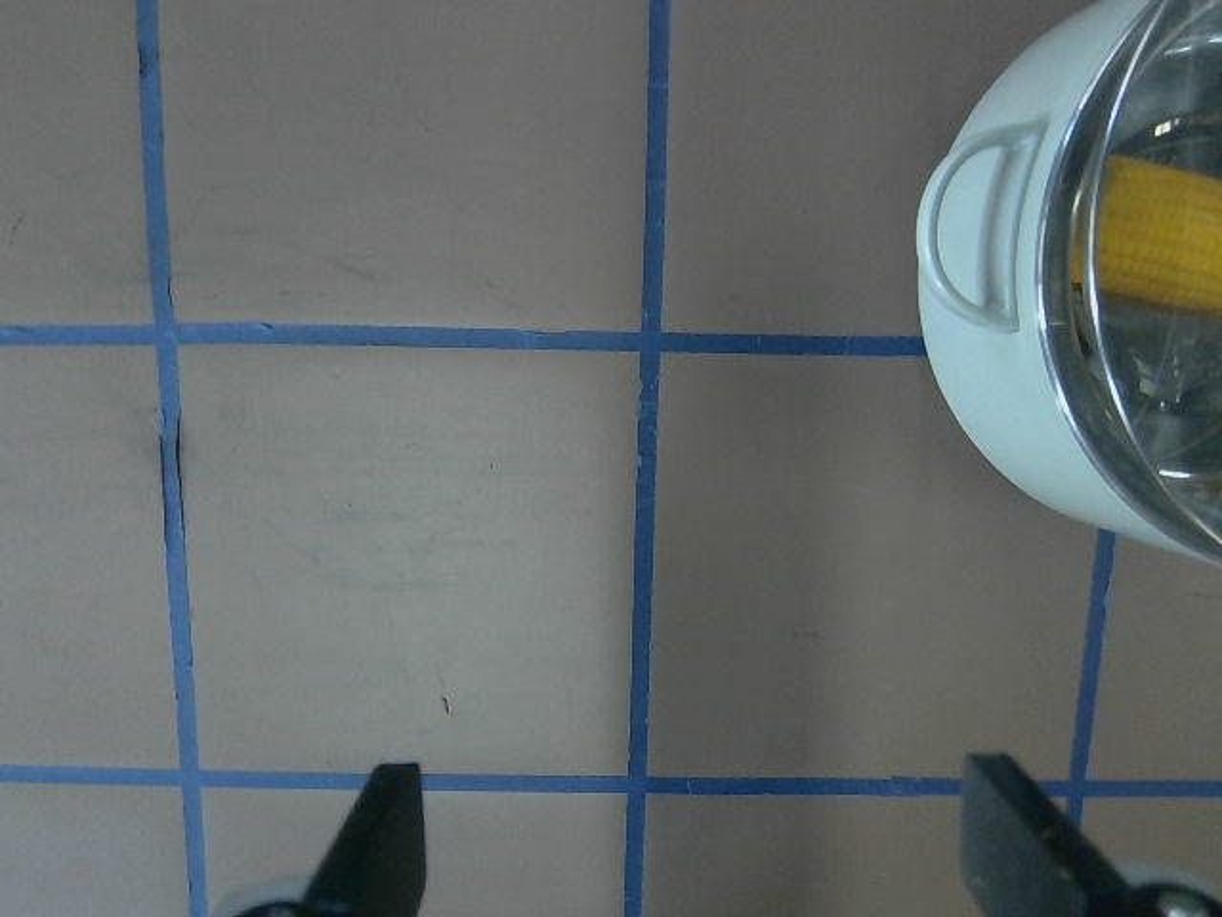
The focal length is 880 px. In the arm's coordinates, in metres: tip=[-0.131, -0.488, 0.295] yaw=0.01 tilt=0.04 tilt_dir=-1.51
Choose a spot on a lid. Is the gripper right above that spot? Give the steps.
Lid: pixel (1131, 268)
Going straight down, the gripper lands at: (639, 489)
Error right in the picture ~ 0.195 m
Error up in the picture ~ 0.104 m
Picture right, in the arm's axes = (cos(yaw), sin(yaw)) = (cos(0.01), sin(0.01)) = (1.000, 0.010)
Picture up, in the arm's axes = (-sin(yaw), cos(yaw)) = (-0.010, 1.000)
Move = error right * picture right + error up * picture up = 0.195 * (1.000, 0.010) + 0.104 * (-0.010, 1.000) = (0.194, 0.106) m
Goal = tip + move = (-0.131, -0.488) + (0.194, 0.106) = (0.063, -0.382) m
Length of the move = sqrt(0.194**2 + 0.106**2) = 0.221 m
Lined up (within 0.02 m)? 0.221 >= 0.02, so no
